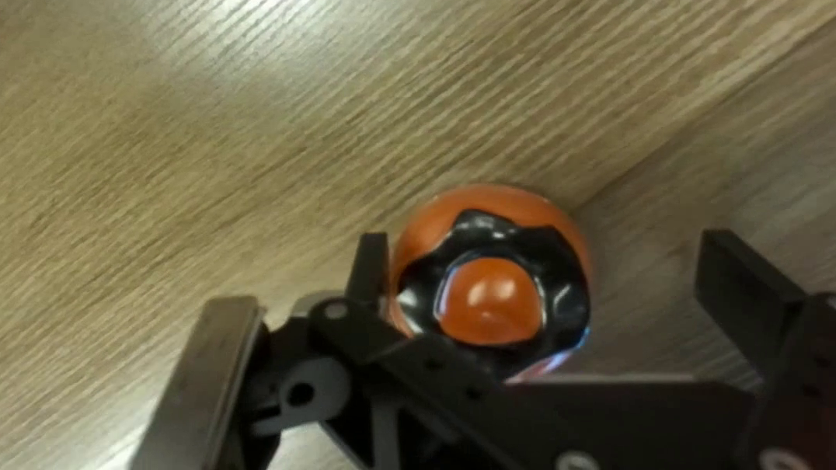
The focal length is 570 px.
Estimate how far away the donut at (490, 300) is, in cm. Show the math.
Real size ≈ 5.5 cm
Edge pixels: (402, 231), (589, 319)
Apparent size = √((589 − 402)² + (319 − 231)²) = 207 px
Distance = focal length × real size ÷ apparent size = 570 × 5.5 ÷ 207 = 15.1 cm
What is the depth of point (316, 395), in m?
0.114
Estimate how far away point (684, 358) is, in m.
0.190
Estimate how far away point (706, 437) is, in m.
0.084
